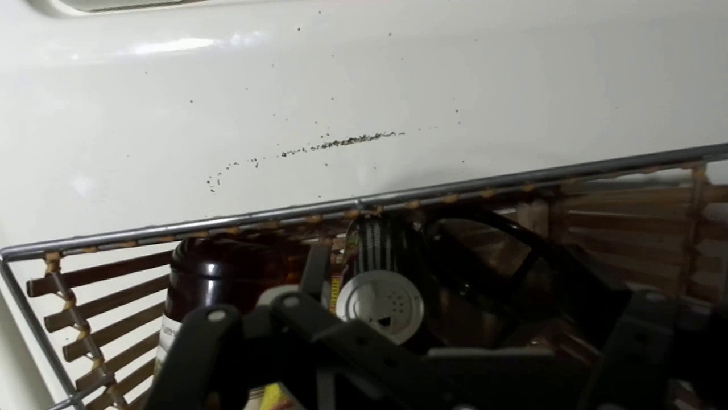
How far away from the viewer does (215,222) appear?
0.606ft

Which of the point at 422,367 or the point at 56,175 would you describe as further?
the point at 56,175

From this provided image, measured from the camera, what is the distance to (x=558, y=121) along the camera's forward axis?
0.27m

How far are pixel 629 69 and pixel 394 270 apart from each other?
0.19m

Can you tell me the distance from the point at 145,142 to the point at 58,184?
68 mm

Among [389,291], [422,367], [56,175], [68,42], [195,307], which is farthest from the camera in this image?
[56,175]

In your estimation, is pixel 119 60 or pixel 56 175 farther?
pixel 56 175

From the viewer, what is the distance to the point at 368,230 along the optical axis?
231mm

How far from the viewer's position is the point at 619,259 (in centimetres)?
24.5

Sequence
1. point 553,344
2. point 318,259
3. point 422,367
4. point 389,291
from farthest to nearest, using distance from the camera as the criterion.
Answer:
point 553,344
point 389,291
point 318,259
point 422,367

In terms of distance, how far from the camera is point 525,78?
0.26 meters

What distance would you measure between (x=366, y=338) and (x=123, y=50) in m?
0.25

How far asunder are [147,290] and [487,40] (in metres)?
0.25

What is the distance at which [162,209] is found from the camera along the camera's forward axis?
28.4 cm

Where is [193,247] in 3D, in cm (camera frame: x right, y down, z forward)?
(-9.7, 2.2, 23.4)

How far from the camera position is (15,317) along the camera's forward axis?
0.32 meters

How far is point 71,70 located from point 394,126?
0.653 ft

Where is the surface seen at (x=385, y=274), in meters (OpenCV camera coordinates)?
(0.009, 0.031, 0.192)

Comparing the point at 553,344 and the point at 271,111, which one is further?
the point at 553,344

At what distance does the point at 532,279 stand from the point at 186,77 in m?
0.25

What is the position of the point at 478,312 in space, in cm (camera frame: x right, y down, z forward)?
(5.5, 5.2, 20.7)

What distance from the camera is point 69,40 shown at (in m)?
0.25

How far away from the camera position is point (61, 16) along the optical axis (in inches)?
9.52
